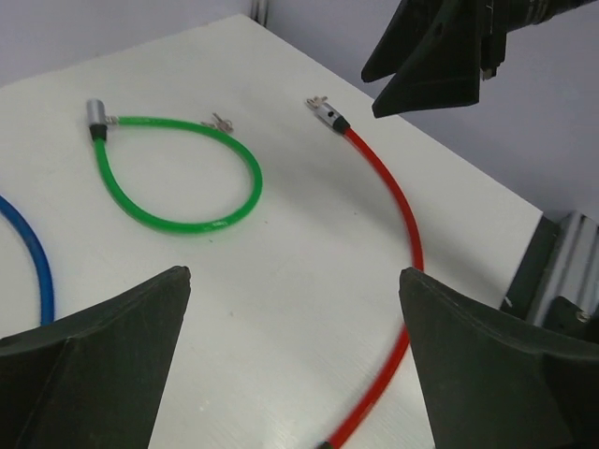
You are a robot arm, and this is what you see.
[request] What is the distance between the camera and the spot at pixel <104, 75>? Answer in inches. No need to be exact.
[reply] 22in
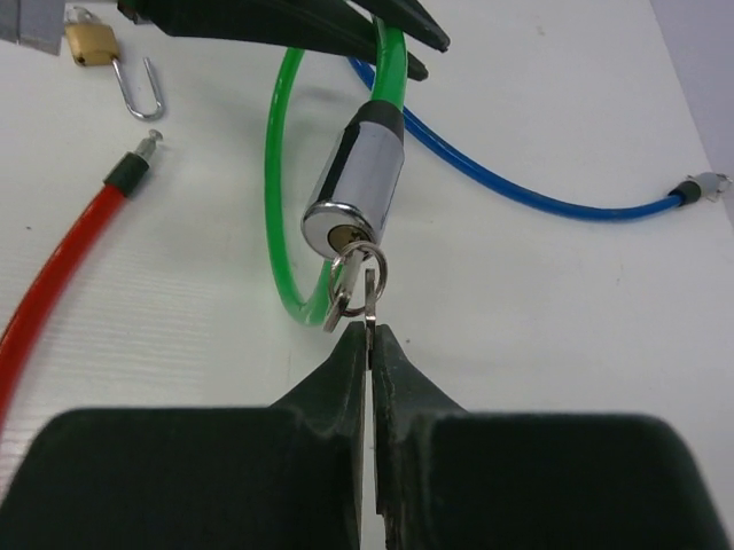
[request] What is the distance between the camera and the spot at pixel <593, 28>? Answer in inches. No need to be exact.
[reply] 21in
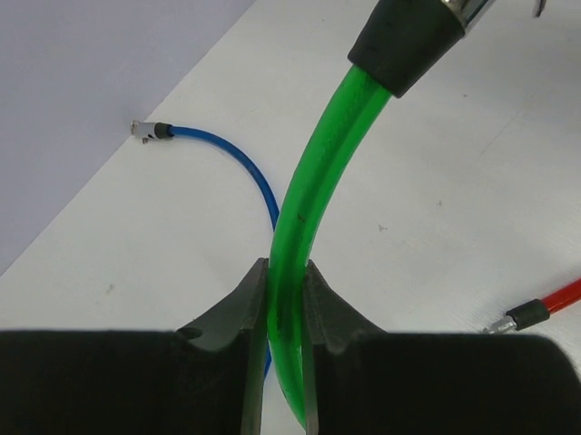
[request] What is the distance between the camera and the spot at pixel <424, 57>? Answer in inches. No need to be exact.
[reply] 3in
